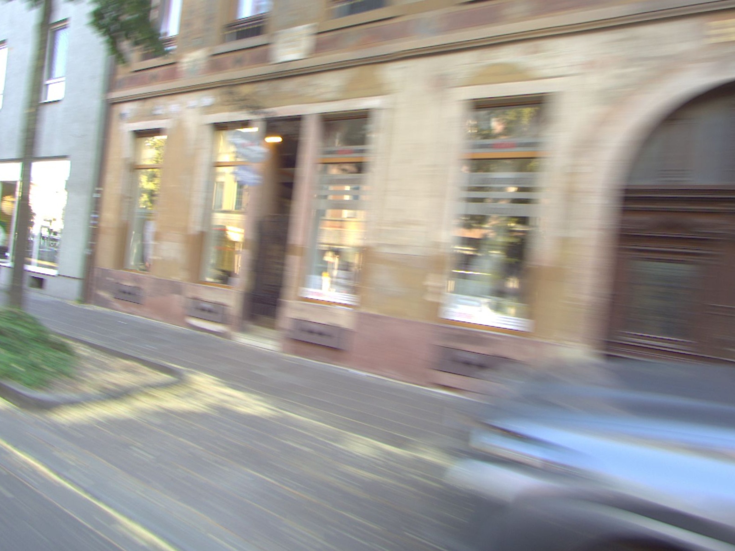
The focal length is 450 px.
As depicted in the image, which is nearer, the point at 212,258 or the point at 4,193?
the point at 212,258

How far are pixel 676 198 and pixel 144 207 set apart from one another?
32.5 ft

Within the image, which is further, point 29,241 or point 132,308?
point 132,308

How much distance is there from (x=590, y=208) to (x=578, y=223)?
211 mm

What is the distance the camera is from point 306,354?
7.09 meters

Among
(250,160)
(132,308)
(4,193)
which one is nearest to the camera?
(250,160)

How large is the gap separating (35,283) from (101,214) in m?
3.10

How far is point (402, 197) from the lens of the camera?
21.4ft

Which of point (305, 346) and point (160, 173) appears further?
point (160, 173)

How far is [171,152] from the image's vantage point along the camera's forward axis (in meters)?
9.04

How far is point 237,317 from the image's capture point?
7818 mm

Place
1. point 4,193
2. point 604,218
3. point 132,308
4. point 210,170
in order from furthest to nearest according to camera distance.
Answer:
point 4,193
point 132,308
point 210,170
point 604,218

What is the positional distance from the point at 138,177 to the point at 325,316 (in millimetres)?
6072

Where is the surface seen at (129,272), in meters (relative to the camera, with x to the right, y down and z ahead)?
(-5.17, -0.06, 9.66)

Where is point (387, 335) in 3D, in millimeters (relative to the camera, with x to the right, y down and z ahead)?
(275, 833, 6460)

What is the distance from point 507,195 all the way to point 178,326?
6345mm

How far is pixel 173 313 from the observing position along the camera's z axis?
8650mm

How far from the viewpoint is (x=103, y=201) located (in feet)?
33.1

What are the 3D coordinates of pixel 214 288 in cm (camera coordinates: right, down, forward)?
(-283, 23, 825)

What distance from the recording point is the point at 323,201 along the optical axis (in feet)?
24.8

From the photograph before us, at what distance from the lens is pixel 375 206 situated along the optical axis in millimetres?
6718

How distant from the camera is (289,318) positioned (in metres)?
7.30

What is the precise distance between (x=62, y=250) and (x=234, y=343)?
19.3 feet
